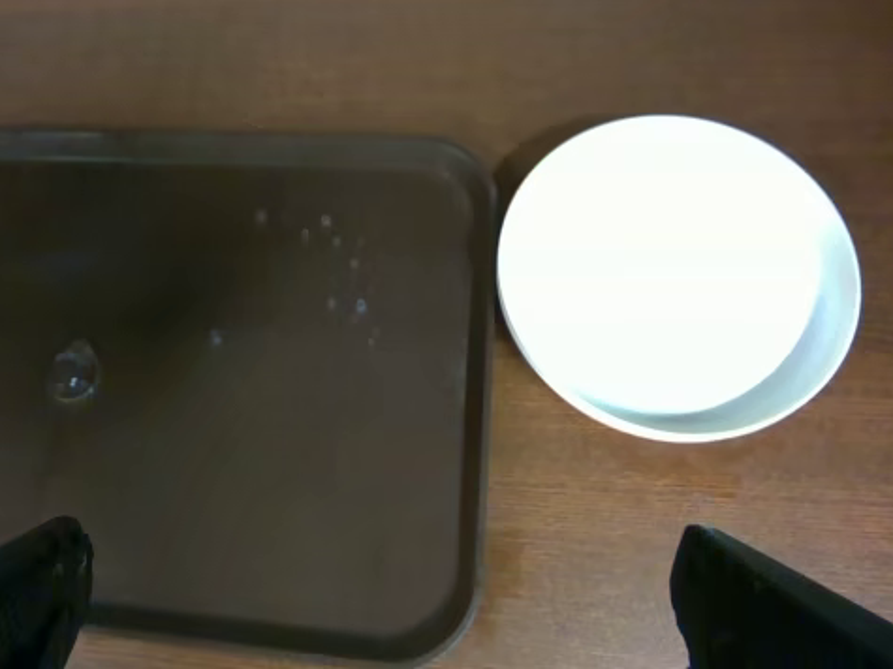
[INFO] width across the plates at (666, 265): 19.3 cm
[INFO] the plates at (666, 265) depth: 35.6 cm
